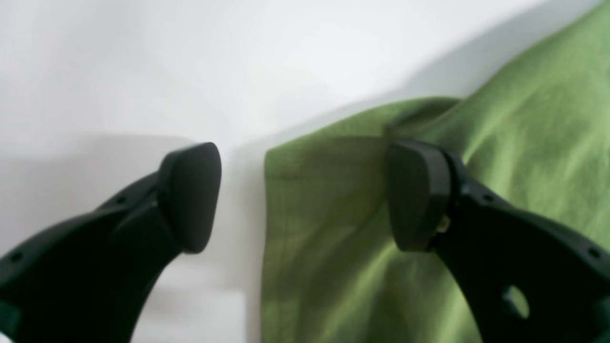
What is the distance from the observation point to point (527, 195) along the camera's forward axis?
11.3 cm

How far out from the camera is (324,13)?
0.444ft

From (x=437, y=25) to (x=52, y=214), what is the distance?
0.240 m

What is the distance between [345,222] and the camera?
0.119m

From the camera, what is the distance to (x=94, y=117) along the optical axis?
0.486 feet

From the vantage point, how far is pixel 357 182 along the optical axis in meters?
0.116

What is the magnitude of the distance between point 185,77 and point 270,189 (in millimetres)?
82

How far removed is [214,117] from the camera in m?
0.143

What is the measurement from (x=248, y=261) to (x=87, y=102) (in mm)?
131

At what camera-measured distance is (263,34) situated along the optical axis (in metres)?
0.139

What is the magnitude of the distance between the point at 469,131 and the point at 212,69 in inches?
5.16

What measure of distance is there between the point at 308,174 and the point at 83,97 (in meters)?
0.141

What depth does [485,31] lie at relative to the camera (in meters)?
0.127

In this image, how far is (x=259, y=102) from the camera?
14.0 centimetres

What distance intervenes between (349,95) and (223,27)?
0.257 ft

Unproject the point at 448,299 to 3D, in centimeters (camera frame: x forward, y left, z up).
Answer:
(11.1, -6.0, -5.4)

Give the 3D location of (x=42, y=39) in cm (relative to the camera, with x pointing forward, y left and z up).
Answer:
(14.7, 15.6, 7.9)

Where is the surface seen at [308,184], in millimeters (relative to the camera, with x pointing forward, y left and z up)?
(117, 1, -4)
